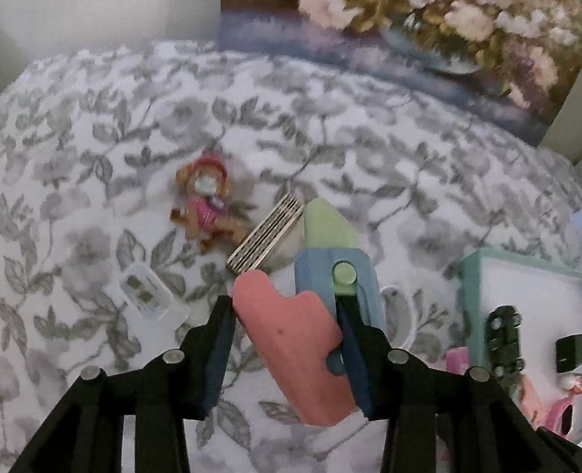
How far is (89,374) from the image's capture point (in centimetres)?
6.2

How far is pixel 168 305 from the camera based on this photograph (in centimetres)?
15.9

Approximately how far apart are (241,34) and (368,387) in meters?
0.442

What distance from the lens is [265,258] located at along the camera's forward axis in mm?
214

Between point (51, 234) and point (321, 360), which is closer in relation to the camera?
point (321, 360)

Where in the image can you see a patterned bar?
(264, 234)

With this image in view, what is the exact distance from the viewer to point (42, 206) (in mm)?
214

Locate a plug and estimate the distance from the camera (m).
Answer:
(143, 290), 0.161 m

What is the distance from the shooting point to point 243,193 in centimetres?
24.8

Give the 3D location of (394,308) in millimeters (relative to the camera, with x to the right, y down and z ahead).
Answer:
(85, 59, 217)

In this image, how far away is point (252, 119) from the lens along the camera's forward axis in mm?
291

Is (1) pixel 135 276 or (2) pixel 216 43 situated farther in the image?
(2) pixel 216 43

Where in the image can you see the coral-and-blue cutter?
(310, 320)

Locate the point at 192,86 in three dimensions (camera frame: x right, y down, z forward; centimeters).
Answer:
(-12.4, -19.1, 31.1)

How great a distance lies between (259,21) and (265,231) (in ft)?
1.047

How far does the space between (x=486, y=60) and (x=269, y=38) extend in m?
0.330

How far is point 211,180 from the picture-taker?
0.214m

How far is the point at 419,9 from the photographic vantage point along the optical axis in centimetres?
26.1

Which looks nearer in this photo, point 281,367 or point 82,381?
point 82,381

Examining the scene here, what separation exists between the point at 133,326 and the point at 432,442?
20.8 cm
